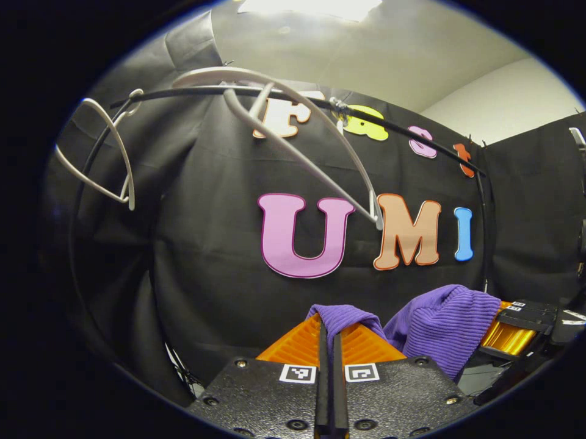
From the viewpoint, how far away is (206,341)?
0.450m

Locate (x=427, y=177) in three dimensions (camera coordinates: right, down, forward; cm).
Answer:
(55.0, -20.8, 65.2)

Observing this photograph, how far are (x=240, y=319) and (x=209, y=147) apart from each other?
2.029ft

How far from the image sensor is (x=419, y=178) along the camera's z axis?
644 mm

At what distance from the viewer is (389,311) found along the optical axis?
0.542 metres

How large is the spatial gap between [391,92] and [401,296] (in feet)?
6.889

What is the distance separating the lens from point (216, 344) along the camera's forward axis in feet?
1.500

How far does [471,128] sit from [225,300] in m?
1.991

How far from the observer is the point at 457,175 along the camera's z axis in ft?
2.261

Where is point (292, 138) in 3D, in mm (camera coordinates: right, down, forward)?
(-11, -315, 616)

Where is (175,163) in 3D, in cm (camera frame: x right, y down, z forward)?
(-37.0, -19.0, 49.8)

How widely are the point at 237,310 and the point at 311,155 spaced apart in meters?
0.596

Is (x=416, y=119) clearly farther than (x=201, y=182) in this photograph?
Yes

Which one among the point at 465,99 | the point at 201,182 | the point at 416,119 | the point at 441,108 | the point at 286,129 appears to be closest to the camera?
the point at 201,182

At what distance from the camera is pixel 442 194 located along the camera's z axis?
644mm

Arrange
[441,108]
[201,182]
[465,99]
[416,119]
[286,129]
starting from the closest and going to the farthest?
[201,182] < [286,129] < [416,119] < [465,99] < [441,108]

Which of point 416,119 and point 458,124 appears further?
point 458,124

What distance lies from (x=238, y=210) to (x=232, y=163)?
0.175 metres

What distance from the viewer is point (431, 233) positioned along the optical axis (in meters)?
0.592

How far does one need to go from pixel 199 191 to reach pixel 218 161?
12.6 centimetres

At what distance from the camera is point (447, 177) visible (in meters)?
0.673

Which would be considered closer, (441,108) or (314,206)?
(314,206)

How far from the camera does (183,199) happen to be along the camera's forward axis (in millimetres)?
521
